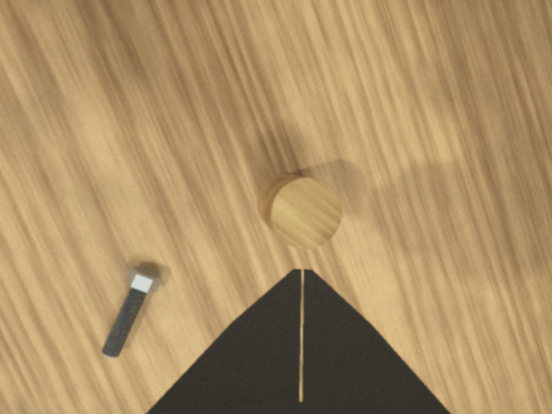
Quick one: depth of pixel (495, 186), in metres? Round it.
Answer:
0.33
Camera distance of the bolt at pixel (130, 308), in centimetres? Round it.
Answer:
28
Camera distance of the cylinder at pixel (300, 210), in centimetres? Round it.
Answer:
24
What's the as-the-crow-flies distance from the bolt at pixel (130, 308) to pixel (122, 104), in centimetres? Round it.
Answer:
13
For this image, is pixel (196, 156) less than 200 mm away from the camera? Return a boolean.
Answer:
false
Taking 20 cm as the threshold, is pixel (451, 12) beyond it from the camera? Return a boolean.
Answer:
true
